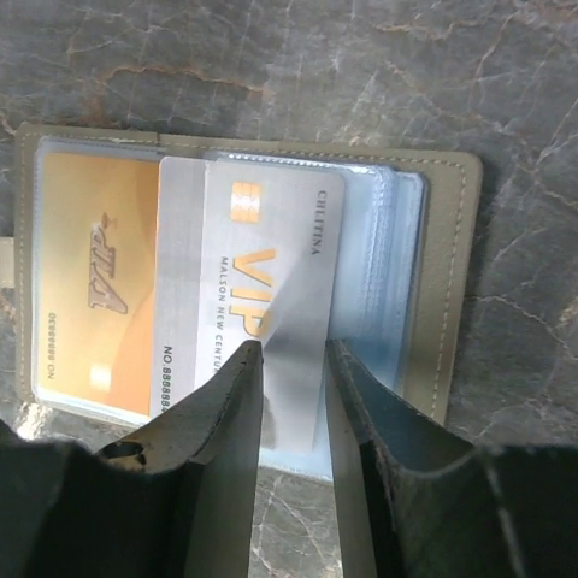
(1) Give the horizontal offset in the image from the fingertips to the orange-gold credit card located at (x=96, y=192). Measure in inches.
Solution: For the orange-gold credit card: 2.6 in left.
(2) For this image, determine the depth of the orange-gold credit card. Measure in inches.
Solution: 6.8 in or so.
